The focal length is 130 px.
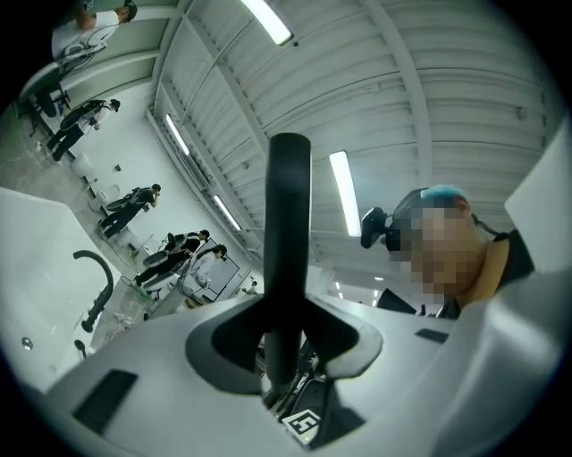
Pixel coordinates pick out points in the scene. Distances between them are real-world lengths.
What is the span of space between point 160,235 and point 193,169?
1.963m

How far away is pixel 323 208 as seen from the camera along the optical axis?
6.824ft

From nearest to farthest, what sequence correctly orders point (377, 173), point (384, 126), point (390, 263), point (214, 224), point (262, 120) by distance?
point (384, 126) → point (377, 173) → point (262, 120) → point (390, 263) → point (214, 224)

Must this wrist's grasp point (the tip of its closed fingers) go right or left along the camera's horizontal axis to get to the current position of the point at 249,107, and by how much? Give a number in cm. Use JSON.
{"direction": "left", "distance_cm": 48.6}

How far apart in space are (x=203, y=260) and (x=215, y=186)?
2.449 m

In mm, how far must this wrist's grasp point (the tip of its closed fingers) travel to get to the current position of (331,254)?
2915

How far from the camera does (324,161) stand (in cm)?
154.2

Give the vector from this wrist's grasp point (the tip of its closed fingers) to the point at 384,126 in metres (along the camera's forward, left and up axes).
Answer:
(0.825, -0.948, 1.028)

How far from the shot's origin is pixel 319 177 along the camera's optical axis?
1741 millimetres

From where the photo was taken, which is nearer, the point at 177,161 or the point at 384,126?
the point at 384,126

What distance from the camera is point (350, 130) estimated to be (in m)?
1.144

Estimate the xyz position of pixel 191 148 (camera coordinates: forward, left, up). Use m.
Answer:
(2.680, 2.320, 1.969)

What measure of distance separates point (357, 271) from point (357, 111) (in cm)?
249.1

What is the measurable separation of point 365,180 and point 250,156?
1808 millimetres

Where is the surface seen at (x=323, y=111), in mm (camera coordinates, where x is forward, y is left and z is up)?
(1135, -401, 1233)

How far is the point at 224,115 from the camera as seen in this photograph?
5.634 ft

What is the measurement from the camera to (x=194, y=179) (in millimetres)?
3101

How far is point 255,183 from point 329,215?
59.10 inches

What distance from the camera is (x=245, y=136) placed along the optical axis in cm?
184.2

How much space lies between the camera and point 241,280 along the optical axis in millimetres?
4591

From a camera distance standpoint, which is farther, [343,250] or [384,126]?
[343,250]

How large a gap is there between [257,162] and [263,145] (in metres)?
0.469

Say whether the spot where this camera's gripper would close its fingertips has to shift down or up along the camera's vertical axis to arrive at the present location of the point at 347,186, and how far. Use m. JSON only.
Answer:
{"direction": "up", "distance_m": 0.481}

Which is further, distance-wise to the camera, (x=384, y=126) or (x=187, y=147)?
(x=187, y=147)

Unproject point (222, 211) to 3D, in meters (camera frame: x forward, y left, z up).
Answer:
(4.028, 1.960, 0.491)

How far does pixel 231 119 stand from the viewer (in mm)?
1721

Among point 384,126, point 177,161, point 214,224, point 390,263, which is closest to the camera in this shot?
point 384,126
